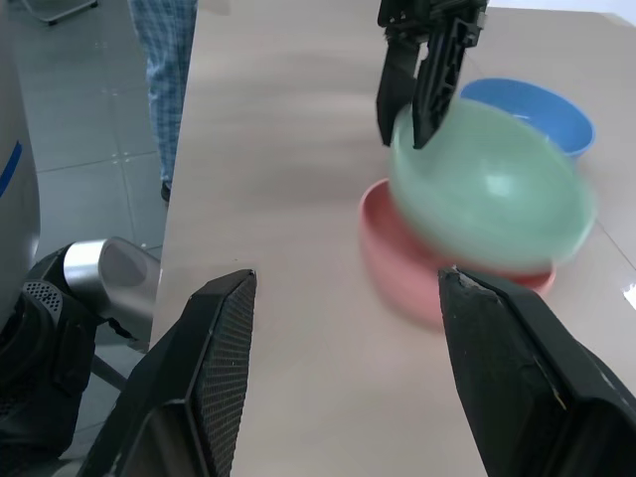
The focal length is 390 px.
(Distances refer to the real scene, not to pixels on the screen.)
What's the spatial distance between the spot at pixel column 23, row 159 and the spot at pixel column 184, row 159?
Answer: About 15.7 cm.
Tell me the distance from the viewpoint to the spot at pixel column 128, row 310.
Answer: Its depth is about 42.3 cm.
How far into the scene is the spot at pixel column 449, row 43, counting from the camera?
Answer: I'd say 23.5 cm.
